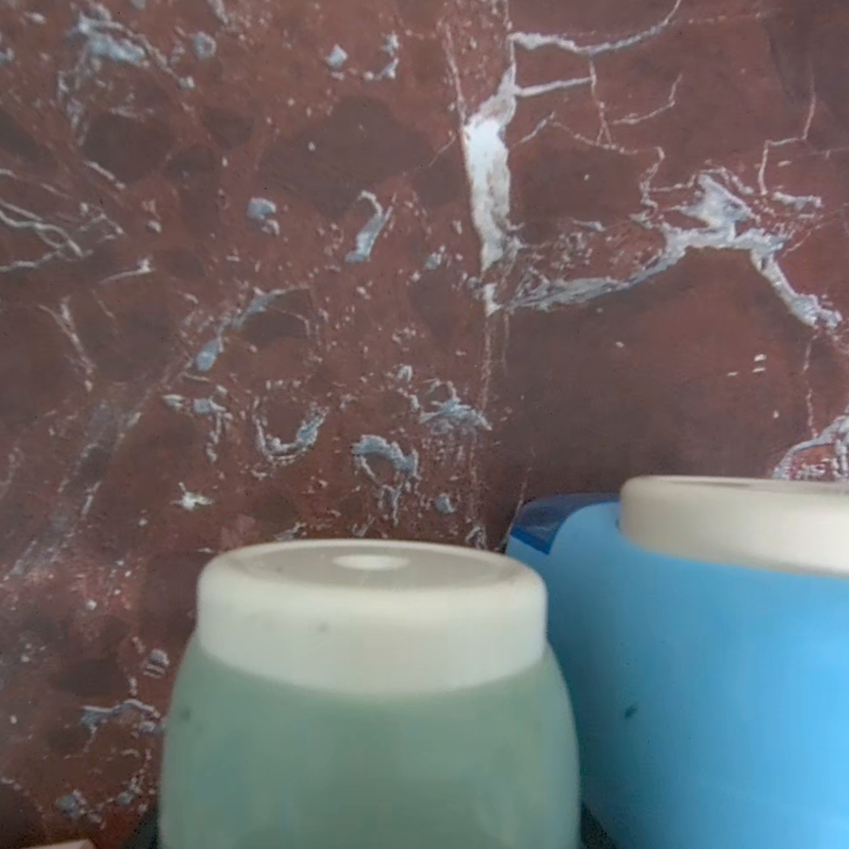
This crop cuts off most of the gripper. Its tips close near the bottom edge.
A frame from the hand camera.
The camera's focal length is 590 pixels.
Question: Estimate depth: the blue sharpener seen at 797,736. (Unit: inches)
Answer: Looks like 3 inches.

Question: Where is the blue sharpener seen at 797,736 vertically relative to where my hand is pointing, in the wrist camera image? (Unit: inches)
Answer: Jog 1 inch up.

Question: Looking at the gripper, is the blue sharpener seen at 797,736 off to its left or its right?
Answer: Right, judging by the image.

